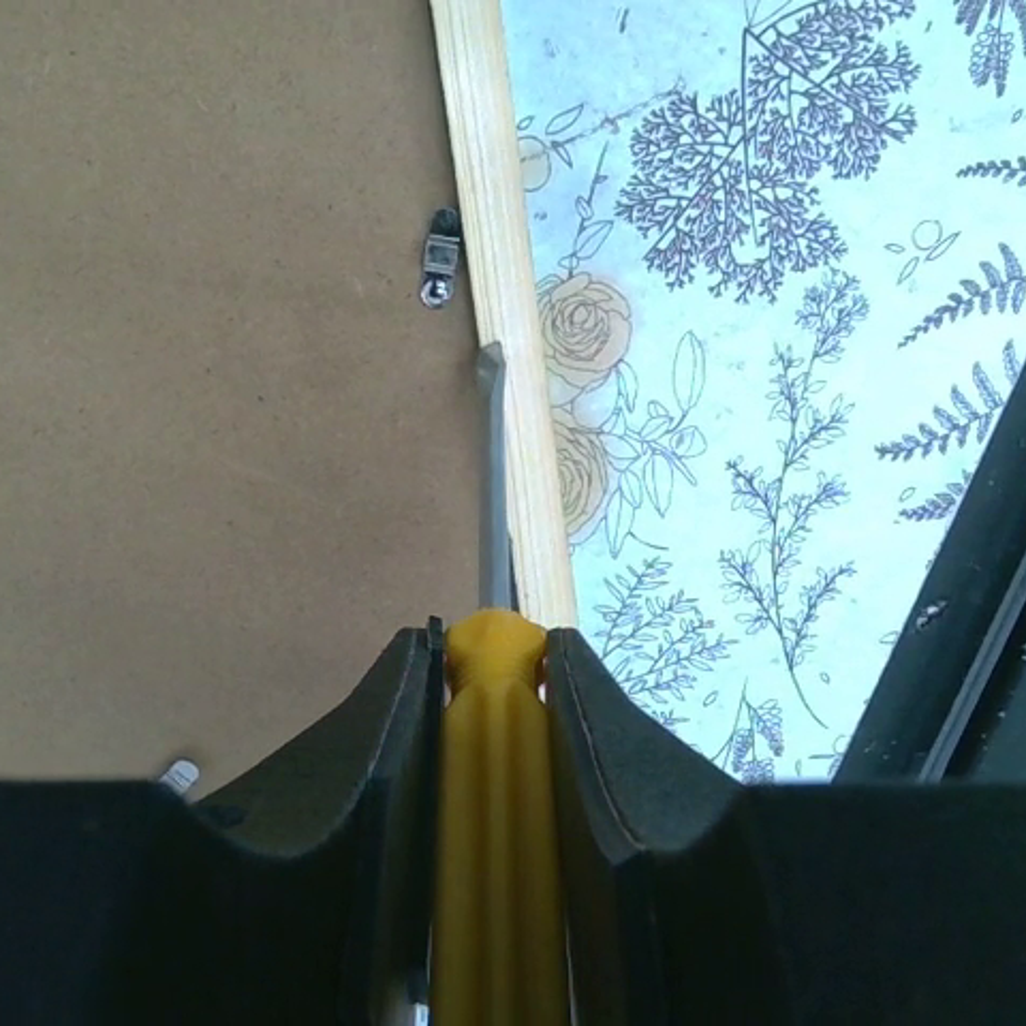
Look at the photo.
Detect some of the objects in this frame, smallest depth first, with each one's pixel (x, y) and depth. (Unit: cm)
1. wooden frame strip: [471, 50]; 20.5 cm
2. small metal clip: [441, 249]; 21.9 cm

